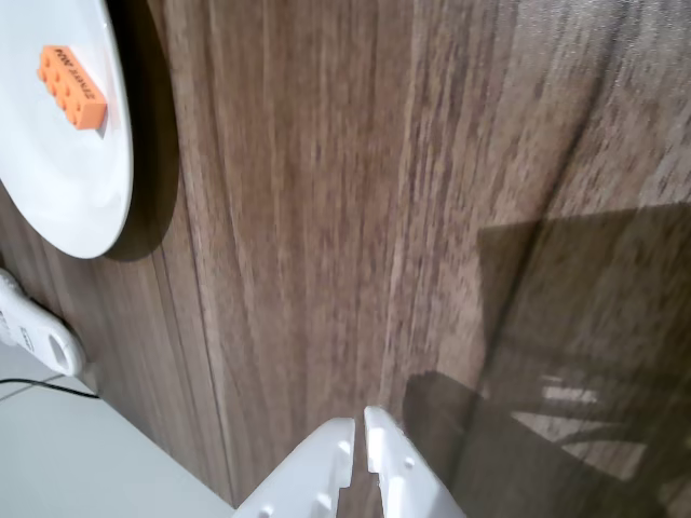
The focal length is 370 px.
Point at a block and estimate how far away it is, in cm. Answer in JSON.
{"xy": [66, 78], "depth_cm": 16.9}
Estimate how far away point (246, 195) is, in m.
0.15
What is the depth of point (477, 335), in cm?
11.6
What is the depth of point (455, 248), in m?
0.11
